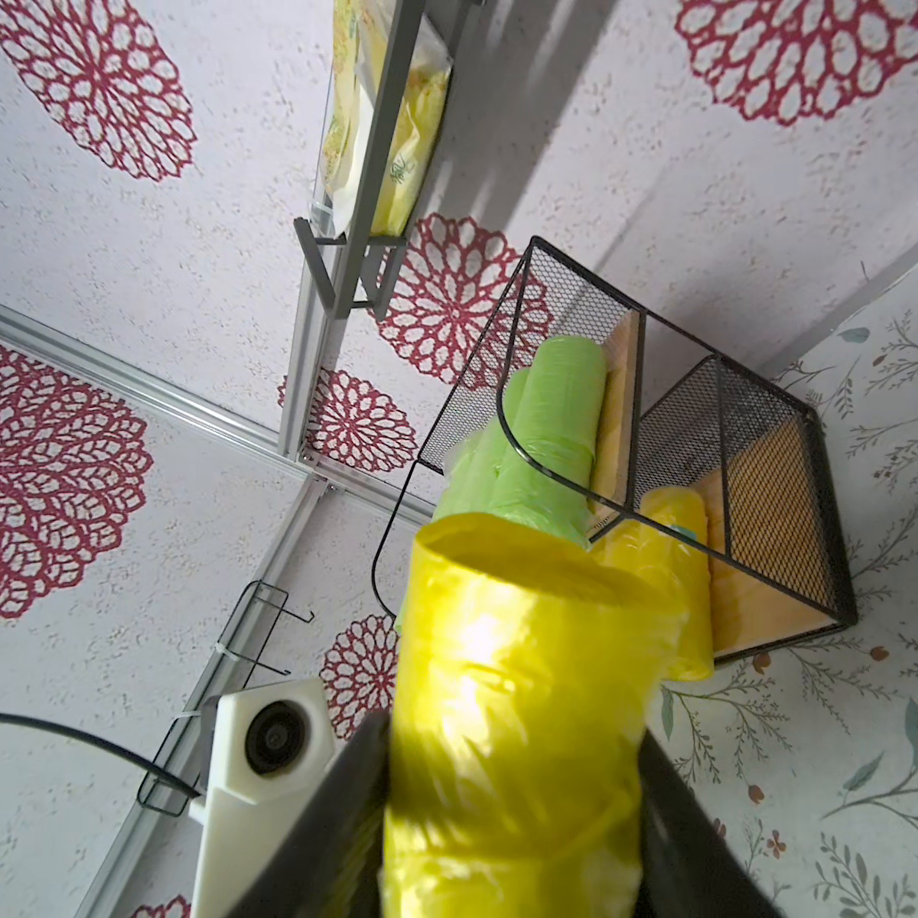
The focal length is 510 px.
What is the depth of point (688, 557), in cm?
40.2
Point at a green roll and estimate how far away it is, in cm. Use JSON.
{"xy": [553, 425], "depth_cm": 30.9}
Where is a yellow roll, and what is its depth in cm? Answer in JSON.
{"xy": [538, 645], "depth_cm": 6.8}
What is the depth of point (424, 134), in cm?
31.5
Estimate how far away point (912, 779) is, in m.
0.248
